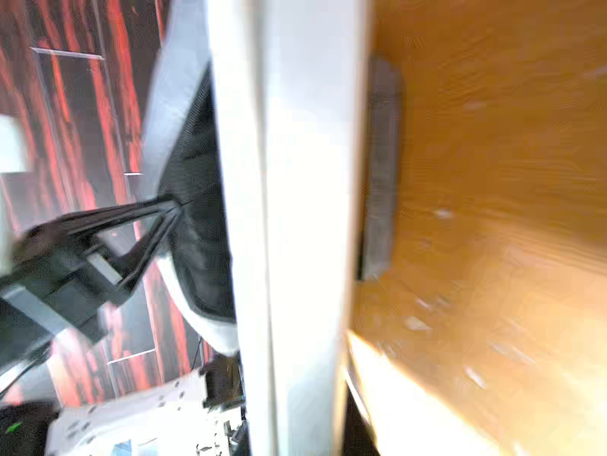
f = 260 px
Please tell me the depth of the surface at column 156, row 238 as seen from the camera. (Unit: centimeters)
Somewhere near 20.9 centimeters.
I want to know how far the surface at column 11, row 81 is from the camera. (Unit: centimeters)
It's about 50.1 centimeters away.
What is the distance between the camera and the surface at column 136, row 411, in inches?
About 14.6 inches.
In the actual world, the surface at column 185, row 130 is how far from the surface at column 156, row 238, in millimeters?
That's roughly 88 millimeters.
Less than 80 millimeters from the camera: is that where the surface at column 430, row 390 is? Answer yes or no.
no
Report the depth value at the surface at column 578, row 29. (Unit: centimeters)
It's about 9.9 centimeters away.
